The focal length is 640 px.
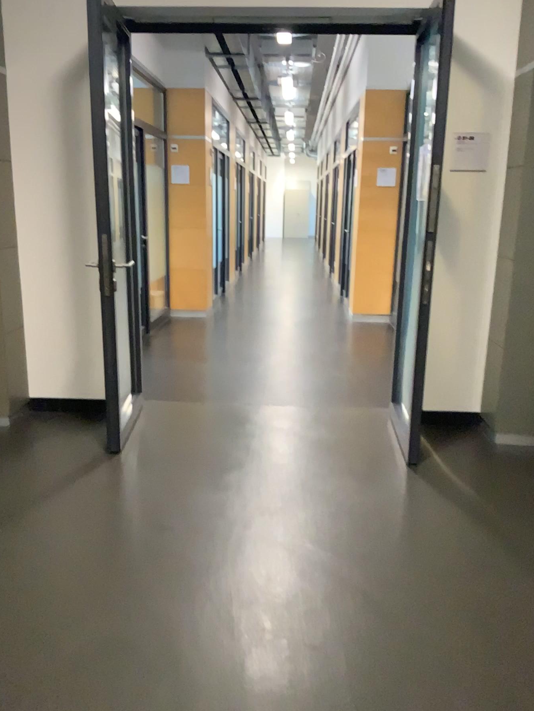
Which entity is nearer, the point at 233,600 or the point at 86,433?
the point at 233,600

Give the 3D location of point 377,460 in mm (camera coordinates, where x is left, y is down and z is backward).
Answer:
(-617, 585, -3596)

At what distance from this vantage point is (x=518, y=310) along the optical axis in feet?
11.9

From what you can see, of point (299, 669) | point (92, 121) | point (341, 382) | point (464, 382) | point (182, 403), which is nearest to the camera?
point (299, 669)

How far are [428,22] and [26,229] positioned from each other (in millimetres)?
2617

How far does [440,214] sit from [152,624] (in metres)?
2.88

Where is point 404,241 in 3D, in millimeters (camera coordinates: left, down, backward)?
(-873, -725, -4097)

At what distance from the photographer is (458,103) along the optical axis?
12.2 ft

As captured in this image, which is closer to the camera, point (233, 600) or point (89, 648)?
point (89, 648)

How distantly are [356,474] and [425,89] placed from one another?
2.25 metres

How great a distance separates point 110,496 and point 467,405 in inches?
90.7

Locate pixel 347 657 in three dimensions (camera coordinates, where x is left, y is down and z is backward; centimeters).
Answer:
(-25, 96, -203)

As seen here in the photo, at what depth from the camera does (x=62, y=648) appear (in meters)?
2.03

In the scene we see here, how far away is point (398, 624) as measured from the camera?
86.5 inches

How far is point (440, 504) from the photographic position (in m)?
3.07

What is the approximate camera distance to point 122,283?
13.5 ft

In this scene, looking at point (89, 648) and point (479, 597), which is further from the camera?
point (479, 597)

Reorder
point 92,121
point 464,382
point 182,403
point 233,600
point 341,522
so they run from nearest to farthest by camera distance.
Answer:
point 233,600 < point 341,522 < point 92,121 < point 464,382 < point 182,403

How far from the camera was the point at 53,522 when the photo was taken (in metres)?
2.82

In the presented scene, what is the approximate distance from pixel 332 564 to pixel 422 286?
76.6 inches

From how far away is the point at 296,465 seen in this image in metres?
3.49

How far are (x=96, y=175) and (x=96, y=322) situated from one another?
0.91 metres

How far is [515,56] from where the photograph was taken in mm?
3467
